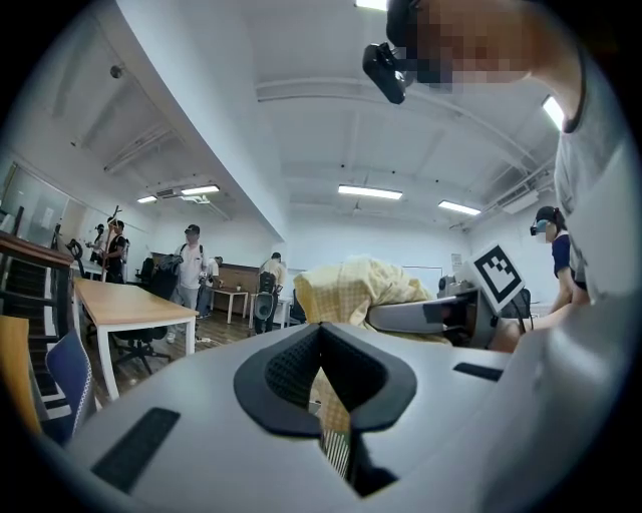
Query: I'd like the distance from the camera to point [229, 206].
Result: 3.76 m
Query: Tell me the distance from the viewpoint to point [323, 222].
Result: 3.71 m
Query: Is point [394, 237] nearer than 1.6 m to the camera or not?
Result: no
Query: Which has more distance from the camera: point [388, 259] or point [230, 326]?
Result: point [388, 259]
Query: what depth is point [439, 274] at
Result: 3.23 m
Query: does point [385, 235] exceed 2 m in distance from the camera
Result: yes
